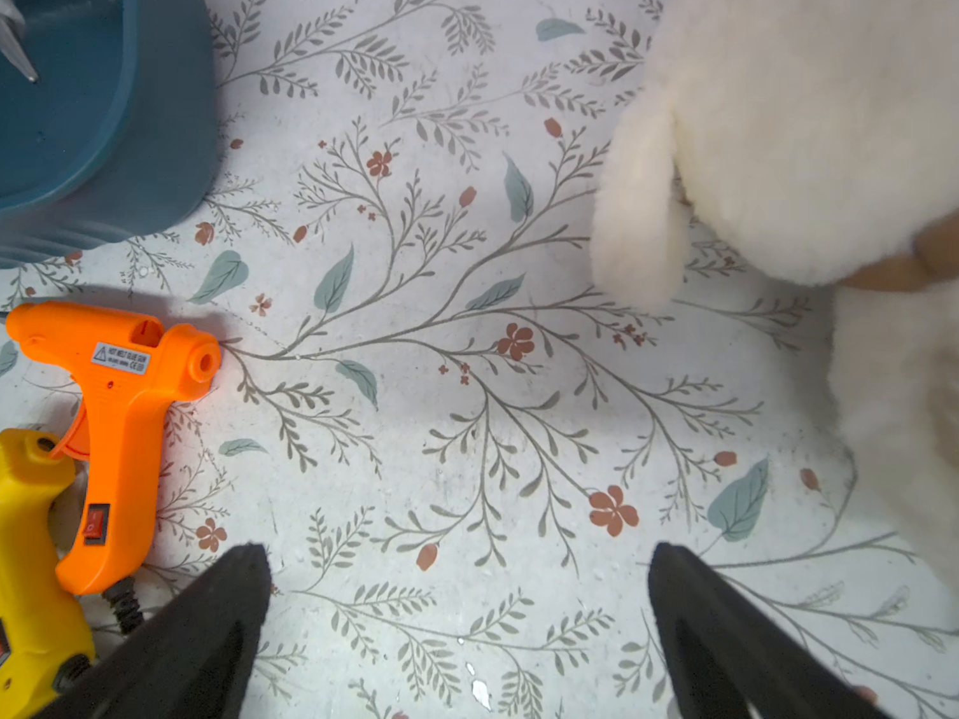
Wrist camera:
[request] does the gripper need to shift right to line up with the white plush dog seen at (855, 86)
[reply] yes
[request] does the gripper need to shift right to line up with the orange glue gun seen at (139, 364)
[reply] no
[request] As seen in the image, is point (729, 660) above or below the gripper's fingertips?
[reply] below
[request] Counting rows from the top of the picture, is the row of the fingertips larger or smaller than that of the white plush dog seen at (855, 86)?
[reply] larger
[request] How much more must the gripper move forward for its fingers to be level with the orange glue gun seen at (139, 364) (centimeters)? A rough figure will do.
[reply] 10 cm
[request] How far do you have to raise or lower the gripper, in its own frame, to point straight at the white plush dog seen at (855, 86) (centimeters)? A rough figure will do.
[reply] up: 9 cm
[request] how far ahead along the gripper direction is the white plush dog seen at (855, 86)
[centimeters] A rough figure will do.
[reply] 5 cm
